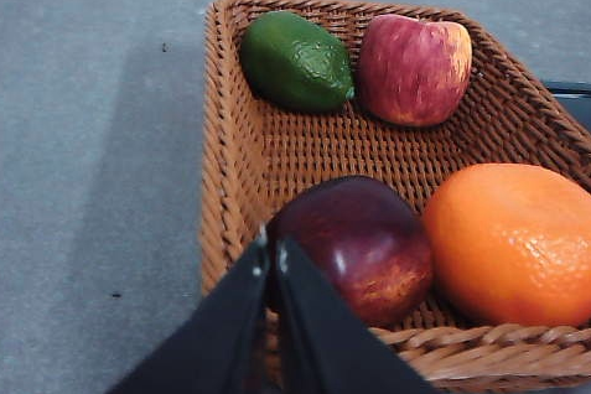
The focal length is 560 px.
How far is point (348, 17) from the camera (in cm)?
41.3
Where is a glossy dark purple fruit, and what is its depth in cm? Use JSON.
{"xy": [351, 245], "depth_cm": 20.0}
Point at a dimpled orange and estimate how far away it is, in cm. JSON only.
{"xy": [522, 243], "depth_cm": 21.2}
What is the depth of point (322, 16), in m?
0.41
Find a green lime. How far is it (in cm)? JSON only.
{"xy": [296, 58], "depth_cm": 34.8}
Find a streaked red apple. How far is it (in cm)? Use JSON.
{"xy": [415, 68], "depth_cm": 33.5}
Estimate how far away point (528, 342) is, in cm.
17.7
